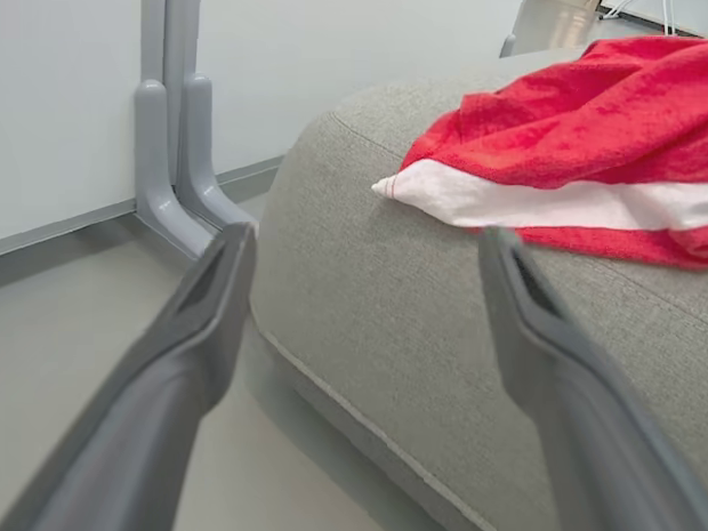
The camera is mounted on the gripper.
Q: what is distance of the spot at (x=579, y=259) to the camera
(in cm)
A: 33.9cm
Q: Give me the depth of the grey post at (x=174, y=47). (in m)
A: 0.648m
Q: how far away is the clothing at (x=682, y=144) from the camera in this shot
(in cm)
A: 32.9cm
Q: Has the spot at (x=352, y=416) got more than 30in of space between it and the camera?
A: no
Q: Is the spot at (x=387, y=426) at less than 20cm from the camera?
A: no
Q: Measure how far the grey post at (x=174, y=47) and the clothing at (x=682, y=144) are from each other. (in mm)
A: 554mm
